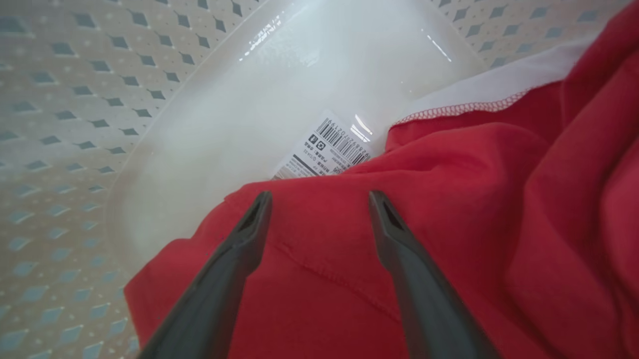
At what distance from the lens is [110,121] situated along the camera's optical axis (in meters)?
0.12

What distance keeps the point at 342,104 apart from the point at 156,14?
4.40 inches

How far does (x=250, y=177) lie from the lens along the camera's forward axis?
16.7 cm

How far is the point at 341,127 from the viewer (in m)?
0.17

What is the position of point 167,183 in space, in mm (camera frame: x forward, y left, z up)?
(161, 104, 5)

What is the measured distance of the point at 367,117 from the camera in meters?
0.17

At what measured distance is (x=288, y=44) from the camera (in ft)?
0.53

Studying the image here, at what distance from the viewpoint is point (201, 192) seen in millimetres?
165

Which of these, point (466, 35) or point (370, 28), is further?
point (370, 28)

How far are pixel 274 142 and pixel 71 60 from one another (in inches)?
4.12

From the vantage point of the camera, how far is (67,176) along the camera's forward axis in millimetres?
115

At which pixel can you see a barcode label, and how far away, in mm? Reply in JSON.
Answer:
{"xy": [324, 150], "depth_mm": 168}

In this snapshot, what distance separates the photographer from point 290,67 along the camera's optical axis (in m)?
0.16

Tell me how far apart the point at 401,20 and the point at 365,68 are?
0.116ft

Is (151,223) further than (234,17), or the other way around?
(151,223)

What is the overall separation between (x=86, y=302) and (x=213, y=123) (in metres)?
0.12

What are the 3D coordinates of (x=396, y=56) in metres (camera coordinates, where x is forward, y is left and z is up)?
(0.161, -0.050, 0.091)
